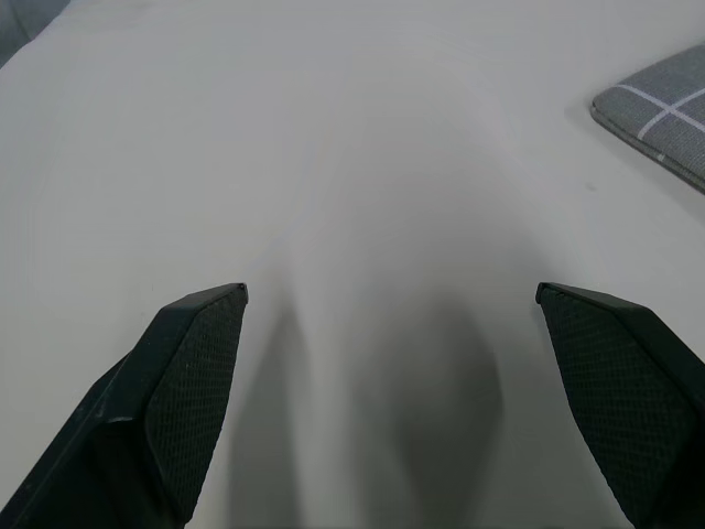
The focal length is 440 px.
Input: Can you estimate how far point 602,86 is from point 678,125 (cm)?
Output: 3.8
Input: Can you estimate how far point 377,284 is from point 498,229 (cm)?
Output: 4.2
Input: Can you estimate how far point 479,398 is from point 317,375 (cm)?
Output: 4.1
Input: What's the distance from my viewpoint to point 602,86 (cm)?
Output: 17.4
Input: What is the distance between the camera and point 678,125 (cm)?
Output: 14.7
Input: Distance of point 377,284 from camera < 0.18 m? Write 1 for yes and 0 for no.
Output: 1
